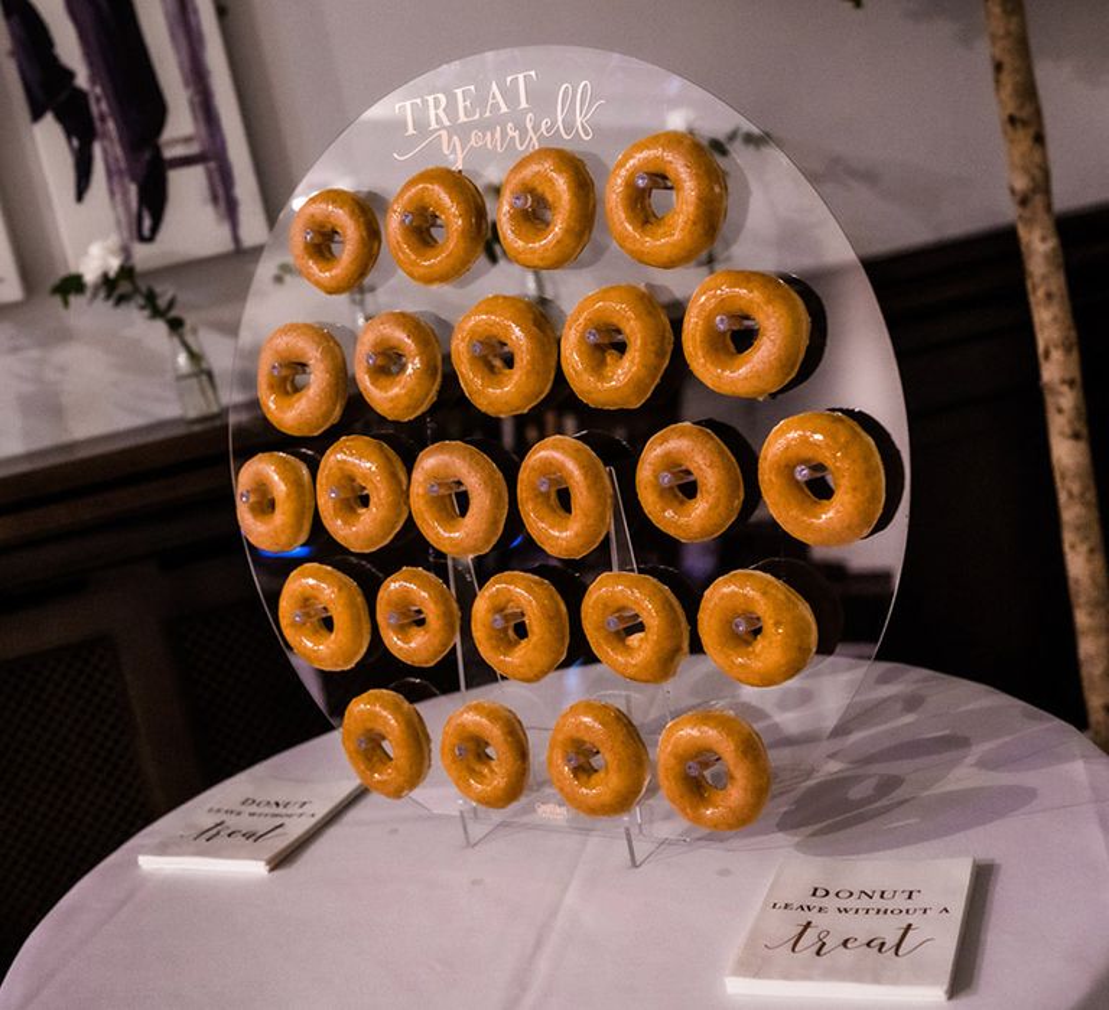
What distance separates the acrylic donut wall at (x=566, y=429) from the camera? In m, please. Depth: 1.5 meters.
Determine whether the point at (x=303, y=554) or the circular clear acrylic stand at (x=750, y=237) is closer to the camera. The circular clear acrylic stand at (x=750, y=237), I think.
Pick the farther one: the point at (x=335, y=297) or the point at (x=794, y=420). The point at (x=335, y=297), by depth.
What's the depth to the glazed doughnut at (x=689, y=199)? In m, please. 1.4 meters, roughly.
